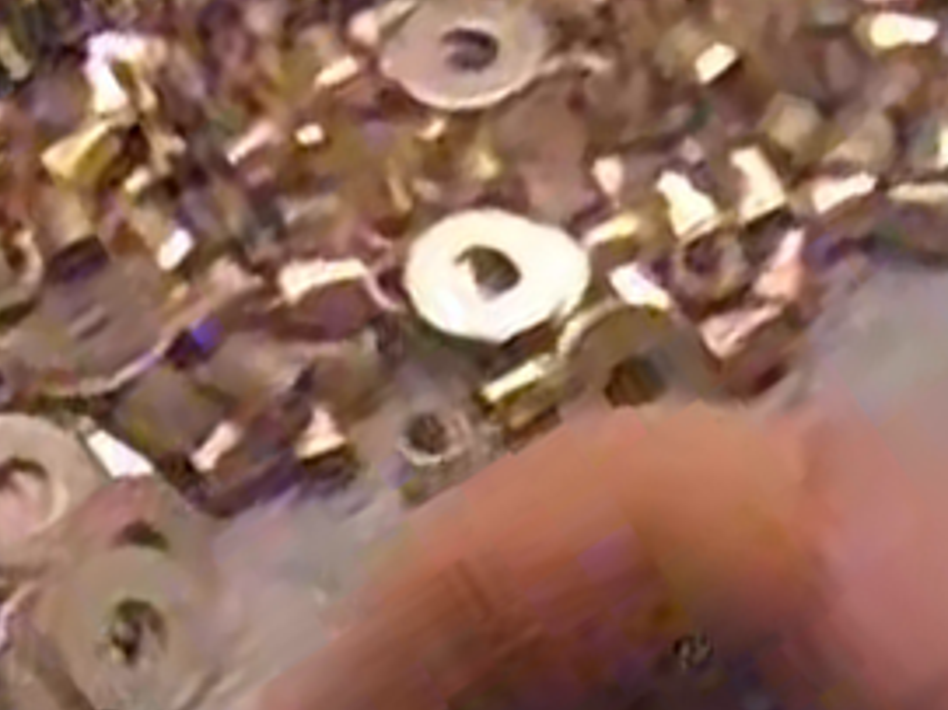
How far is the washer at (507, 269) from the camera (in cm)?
31.3
